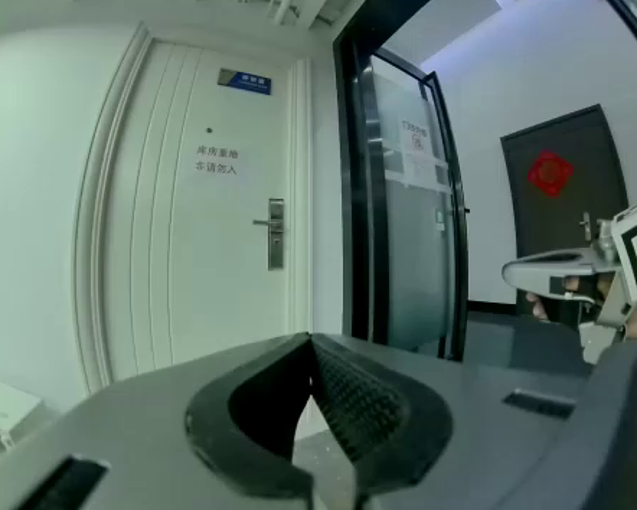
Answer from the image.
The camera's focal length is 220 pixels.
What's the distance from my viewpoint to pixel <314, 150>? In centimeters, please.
110.5cm.
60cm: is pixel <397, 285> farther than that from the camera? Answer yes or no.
Yes.
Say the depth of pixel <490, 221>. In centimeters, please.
319.8cm.
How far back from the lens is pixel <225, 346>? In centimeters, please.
90.0cm.
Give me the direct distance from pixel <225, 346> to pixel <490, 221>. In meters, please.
4.204m.
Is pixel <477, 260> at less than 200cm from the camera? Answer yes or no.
No.
